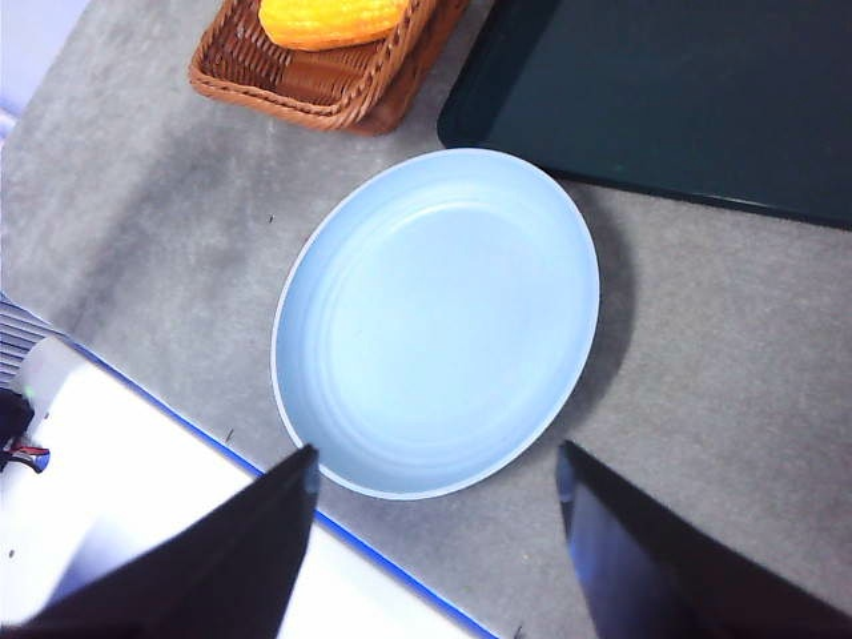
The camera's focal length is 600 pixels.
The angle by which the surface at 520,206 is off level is 39 degrees.
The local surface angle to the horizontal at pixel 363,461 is 41 degrees.
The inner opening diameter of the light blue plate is 0.19 m.
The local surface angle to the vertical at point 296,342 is 40 degrees.
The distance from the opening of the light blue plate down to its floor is 0.02 m.
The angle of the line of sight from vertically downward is 35 degrees.
